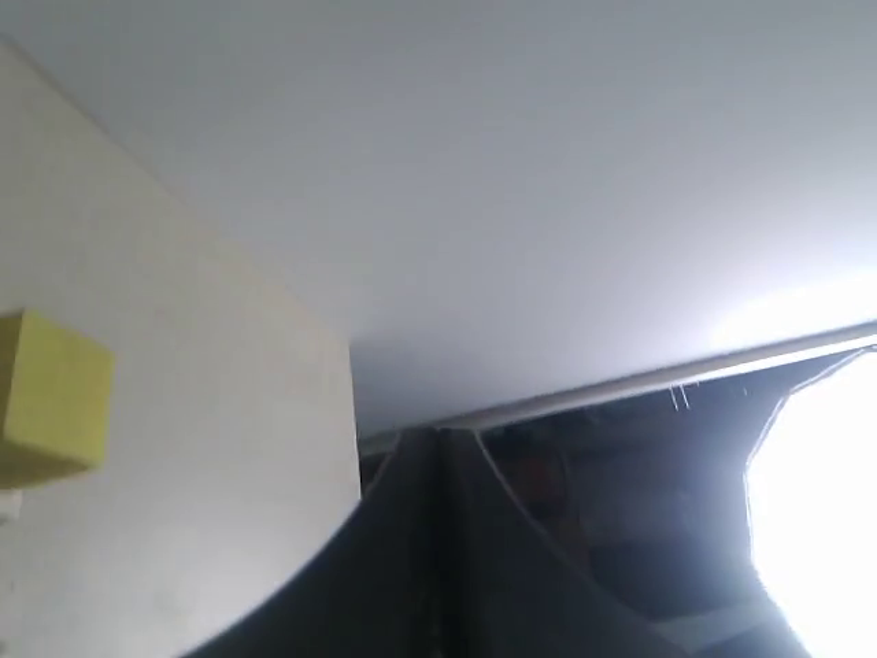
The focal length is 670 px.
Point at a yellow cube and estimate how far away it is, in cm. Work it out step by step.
Location: (56, 373)
Edges: (56, 325), (56, 477)
Size in pixels = 477 - 325 = 152 px
Real size ≈ 7.6 cm
Distance = focal length * real size / size in pixels = 670 * 7.6 / 152 = 33.5 cm
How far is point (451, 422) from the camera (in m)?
1.455
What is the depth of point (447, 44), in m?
0.594
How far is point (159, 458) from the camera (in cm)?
60.7
